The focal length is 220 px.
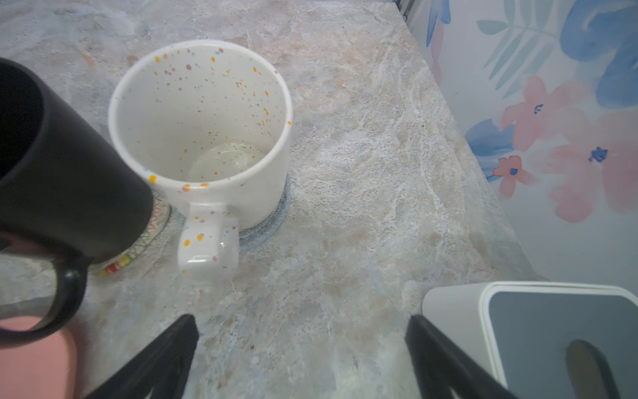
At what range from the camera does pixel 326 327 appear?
17.8 cm

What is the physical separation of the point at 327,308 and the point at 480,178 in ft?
0.714

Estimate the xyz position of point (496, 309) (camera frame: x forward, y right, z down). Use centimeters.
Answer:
(14.2, 12.2, 6.5)

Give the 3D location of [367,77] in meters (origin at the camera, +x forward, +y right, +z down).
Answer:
(0.287, 0.081, -0.146)

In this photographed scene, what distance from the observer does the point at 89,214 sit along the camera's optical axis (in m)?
0.133

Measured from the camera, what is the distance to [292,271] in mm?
191

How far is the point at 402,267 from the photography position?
20.2 centimetres

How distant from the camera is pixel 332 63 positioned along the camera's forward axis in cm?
29.0

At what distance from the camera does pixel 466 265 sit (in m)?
0.210

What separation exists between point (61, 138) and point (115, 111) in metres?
0.026

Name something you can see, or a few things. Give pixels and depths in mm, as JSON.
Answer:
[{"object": "speckled cup", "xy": [203, 131], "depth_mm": 184}]

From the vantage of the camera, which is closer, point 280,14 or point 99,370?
point 99,370

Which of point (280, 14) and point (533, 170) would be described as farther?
point (280, 14)

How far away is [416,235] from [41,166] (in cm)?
25.6

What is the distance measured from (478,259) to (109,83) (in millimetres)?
414

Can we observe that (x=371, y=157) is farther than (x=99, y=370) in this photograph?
Yes

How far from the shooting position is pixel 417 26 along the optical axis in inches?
15.22

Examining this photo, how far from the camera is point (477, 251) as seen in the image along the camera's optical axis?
21.6 cm
